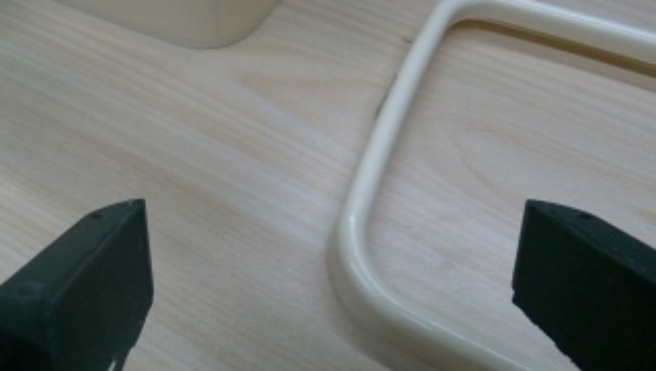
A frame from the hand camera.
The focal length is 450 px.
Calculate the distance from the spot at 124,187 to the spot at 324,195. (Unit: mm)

71 mm

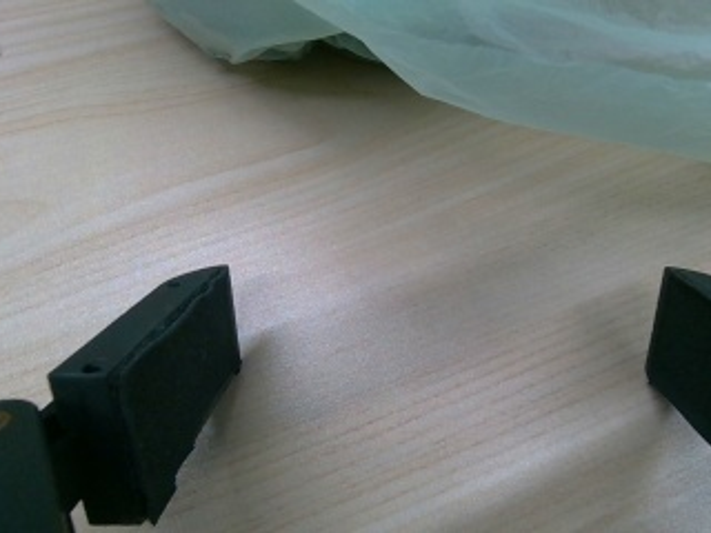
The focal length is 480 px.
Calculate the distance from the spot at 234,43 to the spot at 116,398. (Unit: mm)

106 mm

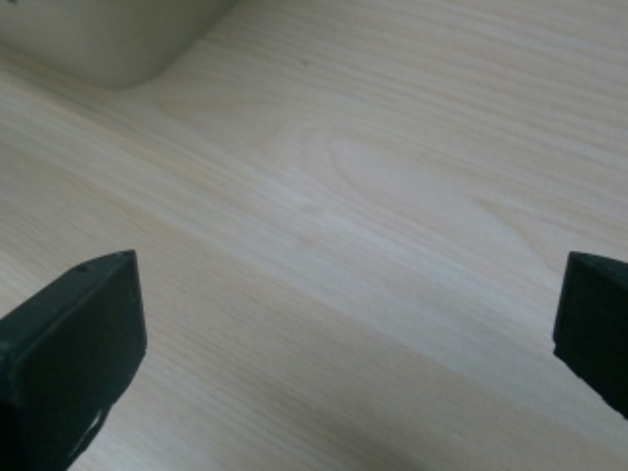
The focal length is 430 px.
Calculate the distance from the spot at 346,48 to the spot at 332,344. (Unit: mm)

156 mm

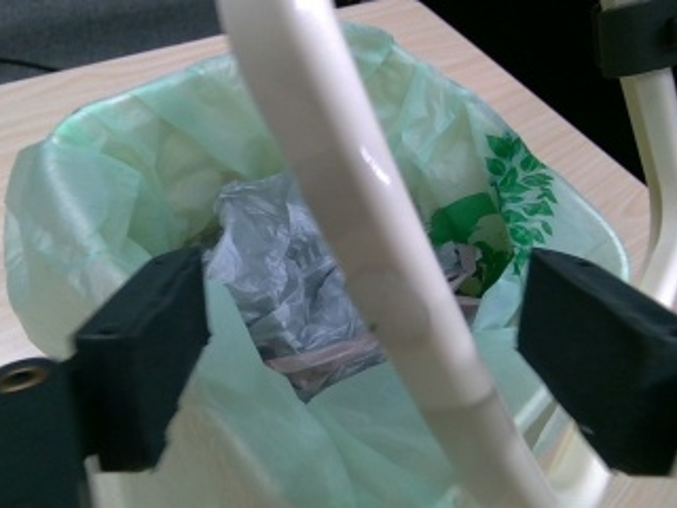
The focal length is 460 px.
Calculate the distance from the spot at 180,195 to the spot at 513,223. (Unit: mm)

134 mm

